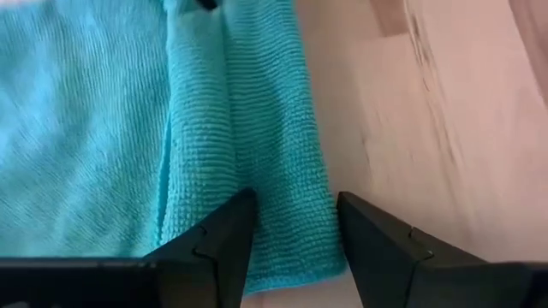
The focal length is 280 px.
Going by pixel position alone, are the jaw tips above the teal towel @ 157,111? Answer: No.
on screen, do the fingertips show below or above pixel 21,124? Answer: The fingertips appear below pixel 21,124 in the image.
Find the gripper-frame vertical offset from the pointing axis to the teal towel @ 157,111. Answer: Move the gripper 3.3 cm up.
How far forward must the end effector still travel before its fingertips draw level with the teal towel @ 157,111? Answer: Looks like 2.4 cm.
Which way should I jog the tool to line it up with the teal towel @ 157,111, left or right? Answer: Looks like left.
